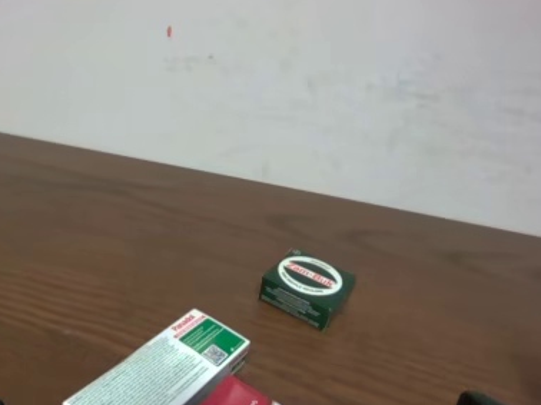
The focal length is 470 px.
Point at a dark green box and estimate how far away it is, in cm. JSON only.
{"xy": [306, 288], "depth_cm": 38.3}
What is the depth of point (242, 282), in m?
0.42
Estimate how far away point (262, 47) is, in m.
0.53
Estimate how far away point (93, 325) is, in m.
0.35
